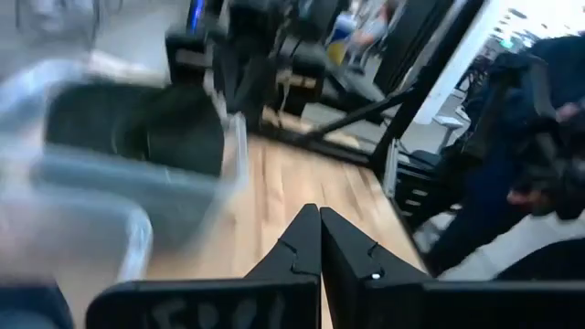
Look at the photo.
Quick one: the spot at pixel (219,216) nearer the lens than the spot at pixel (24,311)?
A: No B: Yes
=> A: No
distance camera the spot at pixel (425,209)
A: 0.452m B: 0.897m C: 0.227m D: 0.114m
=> B: 0.897m
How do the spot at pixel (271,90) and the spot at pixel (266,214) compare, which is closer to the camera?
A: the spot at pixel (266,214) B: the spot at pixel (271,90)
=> B: the spot at pixel (271,90)
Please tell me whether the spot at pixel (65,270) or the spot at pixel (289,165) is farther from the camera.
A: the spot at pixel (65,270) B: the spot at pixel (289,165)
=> B: the spot at pixel (289,165)
